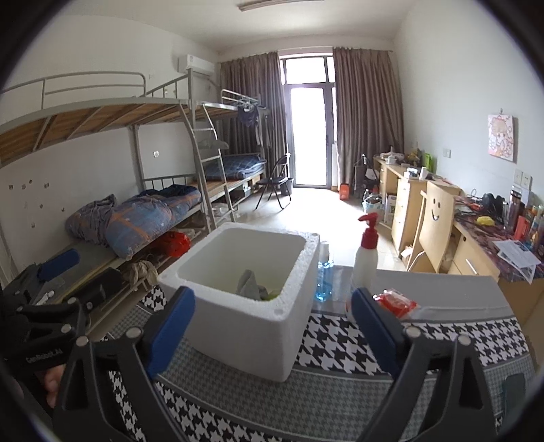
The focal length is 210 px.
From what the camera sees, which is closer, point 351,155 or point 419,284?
point 419,284

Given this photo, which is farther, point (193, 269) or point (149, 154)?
point (149, 154)

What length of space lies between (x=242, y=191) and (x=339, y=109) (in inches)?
87.41

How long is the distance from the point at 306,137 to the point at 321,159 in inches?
20.13

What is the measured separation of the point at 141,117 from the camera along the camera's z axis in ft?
5.48

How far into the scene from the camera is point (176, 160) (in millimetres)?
2871

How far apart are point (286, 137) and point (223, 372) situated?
3846 mm

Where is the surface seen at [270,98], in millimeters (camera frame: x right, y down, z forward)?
(-40, -2424, 3243)

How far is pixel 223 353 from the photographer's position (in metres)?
0.26

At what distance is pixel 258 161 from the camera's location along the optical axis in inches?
138.84

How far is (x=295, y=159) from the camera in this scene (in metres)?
3.81

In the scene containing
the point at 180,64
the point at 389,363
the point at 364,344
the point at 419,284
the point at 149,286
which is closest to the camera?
the point at 389,363

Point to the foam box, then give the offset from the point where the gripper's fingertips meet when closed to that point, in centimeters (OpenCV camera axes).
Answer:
[245,306], offset (-2.8, 3.5, 6.2)

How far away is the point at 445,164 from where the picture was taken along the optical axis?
152.6cm

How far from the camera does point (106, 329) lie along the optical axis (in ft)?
3.46

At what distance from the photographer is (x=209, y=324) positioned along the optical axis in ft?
0.73

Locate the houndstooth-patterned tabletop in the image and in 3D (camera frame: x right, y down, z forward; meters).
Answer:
[340,388], at (0.098, 0.228, 0.229)

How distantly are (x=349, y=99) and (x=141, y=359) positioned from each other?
3.91 metres

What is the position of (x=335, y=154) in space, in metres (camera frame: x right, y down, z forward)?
(1.160, -1.424, 3.531)
